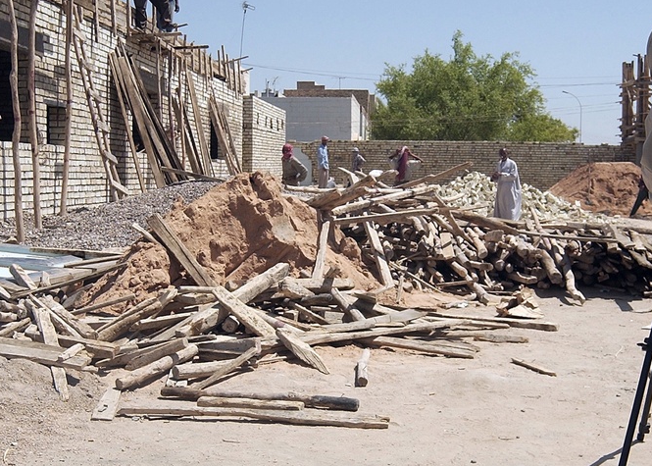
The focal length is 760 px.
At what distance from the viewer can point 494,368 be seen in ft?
19.2

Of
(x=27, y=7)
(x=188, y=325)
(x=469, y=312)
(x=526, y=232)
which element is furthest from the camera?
(x=27, y=7)

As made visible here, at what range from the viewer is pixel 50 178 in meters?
14.0

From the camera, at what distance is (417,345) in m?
6.33

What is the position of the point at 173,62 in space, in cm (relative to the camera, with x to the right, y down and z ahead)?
(-385, -432, 1962)

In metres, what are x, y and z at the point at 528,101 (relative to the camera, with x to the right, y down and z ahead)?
(14.79, -9.58, 54.44)

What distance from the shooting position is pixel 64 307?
7.15 m

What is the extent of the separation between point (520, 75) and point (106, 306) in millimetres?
51496

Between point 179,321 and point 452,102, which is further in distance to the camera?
point 452,102

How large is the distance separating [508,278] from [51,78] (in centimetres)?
925

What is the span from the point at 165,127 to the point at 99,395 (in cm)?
1528

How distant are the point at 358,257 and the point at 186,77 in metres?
12.9

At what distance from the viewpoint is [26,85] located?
44.3 feet

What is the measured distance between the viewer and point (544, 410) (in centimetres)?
480

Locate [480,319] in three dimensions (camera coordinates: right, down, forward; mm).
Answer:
(1492, 831, 7217)

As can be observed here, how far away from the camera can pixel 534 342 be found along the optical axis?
271 inches

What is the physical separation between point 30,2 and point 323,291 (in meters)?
9.01

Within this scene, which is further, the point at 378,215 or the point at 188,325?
the point at 378,215

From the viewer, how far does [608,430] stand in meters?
4.35

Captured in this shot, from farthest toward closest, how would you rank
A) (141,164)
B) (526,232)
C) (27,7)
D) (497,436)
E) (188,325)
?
(141,164) > (27,7) > (526,232) > (188,325) > (497,436)

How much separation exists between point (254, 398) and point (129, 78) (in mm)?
13493

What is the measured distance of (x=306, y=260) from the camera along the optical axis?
7.87 meters

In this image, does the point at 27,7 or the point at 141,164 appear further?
the point at 141,164
